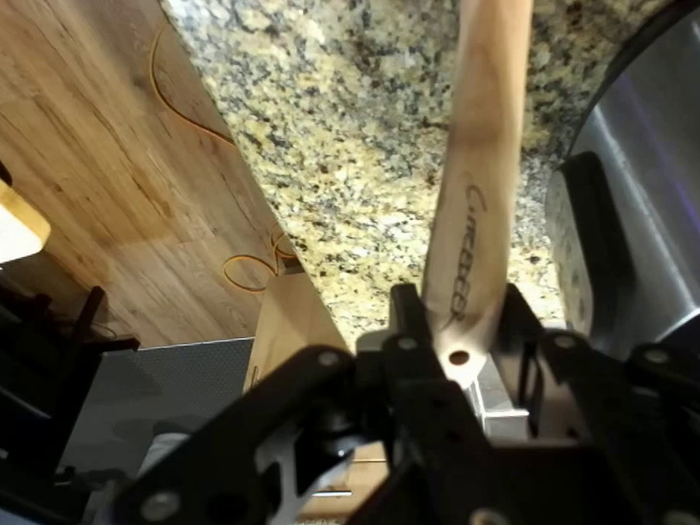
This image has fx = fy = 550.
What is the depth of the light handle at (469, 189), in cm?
14.7
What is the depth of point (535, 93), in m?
0.323
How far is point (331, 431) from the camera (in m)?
0.119
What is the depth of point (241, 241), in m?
1.788
